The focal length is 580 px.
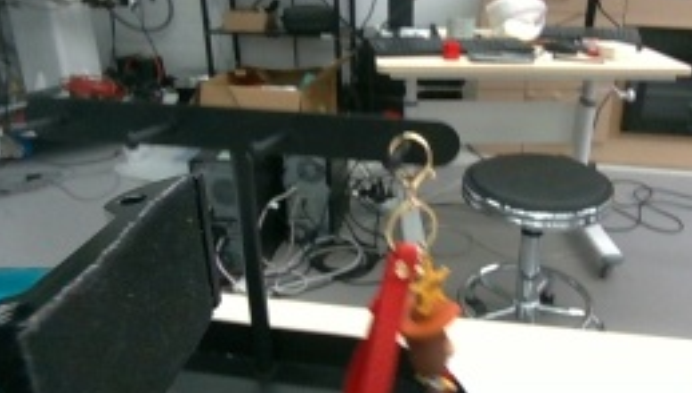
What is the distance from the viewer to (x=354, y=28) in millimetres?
2873

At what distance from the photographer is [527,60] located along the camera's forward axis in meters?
1.383

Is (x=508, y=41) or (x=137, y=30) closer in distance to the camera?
(x=508, y=41)

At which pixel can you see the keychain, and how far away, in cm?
(407, 332), 31.8 cm

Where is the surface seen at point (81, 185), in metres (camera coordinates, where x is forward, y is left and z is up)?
(2.419, 1.014, 0.046)

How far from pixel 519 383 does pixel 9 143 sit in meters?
2.742

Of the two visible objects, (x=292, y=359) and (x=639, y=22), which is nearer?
(x=292, y=359)

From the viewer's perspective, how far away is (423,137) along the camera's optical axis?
0.290 meters

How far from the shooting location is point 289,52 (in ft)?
10.682

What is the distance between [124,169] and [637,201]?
2082mm

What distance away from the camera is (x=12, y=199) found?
231.8 centimetres

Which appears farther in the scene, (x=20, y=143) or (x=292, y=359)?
(x=20, y=143)

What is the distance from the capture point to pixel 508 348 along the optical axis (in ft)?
1.467

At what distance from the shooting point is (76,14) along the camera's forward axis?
2834mm

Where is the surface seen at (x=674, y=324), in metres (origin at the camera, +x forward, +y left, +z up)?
(1.434, -0.862, -0.340)

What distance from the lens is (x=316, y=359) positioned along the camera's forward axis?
0.410 m

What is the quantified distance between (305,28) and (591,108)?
1.655 metres

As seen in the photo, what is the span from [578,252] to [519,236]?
0.685 ft
